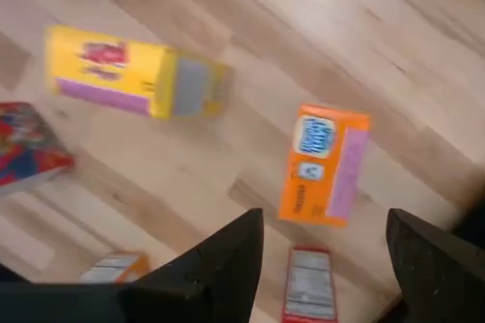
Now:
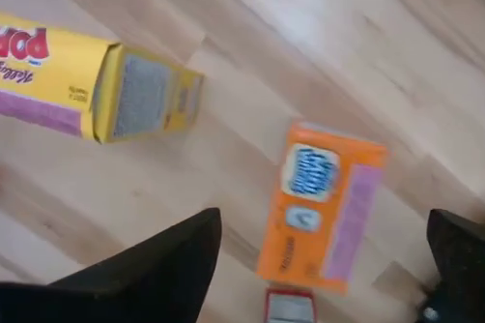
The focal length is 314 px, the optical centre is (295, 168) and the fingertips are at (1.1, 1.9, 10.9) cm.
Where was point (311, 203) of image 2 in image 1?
[316, 159]
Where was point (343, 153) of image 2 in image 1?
[339, 121]
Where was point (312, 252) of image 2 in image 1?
[319, 197]
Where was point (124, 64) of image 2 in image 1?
[178, 64]
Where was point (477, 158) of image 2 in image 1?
[472, 128]
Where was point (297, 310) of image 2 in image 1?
[315, 262]
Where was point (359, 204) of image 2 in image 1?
[353, 159]
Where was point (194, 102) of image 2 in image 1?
[225, 89]
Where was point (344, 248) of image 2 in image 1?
[343, 193]
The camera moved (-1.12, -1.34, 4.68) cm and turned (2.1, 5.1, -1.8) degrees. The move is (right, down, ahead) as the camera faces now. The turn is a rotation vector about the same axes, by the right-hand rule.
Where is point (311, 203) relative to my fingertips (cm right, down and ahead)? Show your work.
Same point in image 1: (316, 159)
Lens distortion: small
Without the rotation = (316, 159) rotated by (-2.1, -5.1, 1.8) degrees = (288, 171)
Parallax in y = 171 - 203 = -32 px
Pixels from centre = 171 - 168 = 3 px
Depth = (focal length · move down - pixels from centre · move ahead) / parallax = (314 · (-1.34) - 3 · 4.68) / (-32) = (-420.76 - 14.04) / (-32) = -434.8 / (-32) = 13.6 cm
Right of the camera = (x - centre x) · depth / focal length = (311 - 295) · 13.6 / 314 = 0.7 cm
Down from the camera = (y - centre y) · depth / focal length = (203 - 168) · 13.6 / 314 = 1.5 cm
Offset = (right, down, depth) - fingertips = (0.7, 1.5, 13.6) - (1.1, 1.9, 10.9) = (-0.4, -0.4, 2.7) cm
Would closing now pinch that exact spot? no
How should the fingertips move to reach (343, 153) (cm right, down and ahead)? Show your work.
Same point in image 1: (339, 121)
Lens distortion: small
Without the rotation = (339, 121) rotated by (-2.1, -5.1, 1.8) degrees = (312, 134)
Parallax in x = 312 - 343 = -31 px
Pixels from centre = 312 - 295 = 17 px
Depth = (focal length · move right - pixels from centre · move ahead) / parallax = (314 · (-1.12) - 17 · 4.68) / (-31) = (-351.68 - 79.56) / (-31) = -431.24 / (-31) = 13.9 cm
Right of the camera = (x - centre x) · depth / focal length = (343 - 295) · 13.9 / 314 = 2.1 cm
Down from the camera = (y - centre y) · depth / focal length = (153 - 168) · 13.9 / 314 = -0.7 cm
Offset = (right, down, depth) - fingertips = (2.1, -0.7, 13.9) - (1.1, 1.9, 10.9) = (1.0, -2.6, 3.0) cm
Would closing now pinch that exact spot? no
